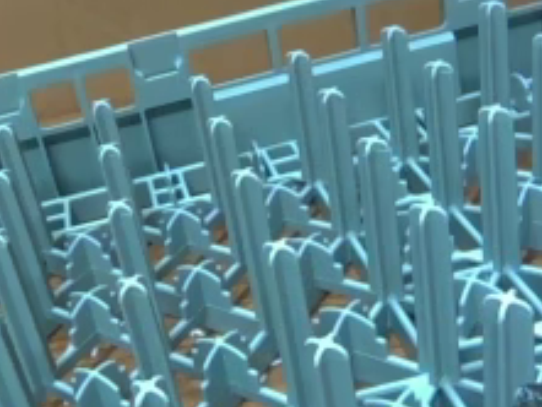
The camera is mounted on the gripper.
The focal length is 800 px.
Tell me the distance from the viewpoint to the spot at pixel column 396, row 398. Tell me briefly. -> Somewhere near 12.6 in.
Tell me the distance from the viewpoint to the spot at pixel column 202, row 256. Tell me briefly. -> Somewhere near 16.2 in.
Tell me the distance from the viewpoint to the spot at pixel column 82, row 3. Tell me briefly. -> Somewhere near 22.6 in.
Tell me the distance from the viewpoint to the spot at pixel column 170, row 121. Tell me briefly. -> Somewhere near 18.2 in.
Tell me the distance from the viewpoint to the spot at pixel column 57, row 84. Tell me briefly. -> Somewhere near 17.3 in.
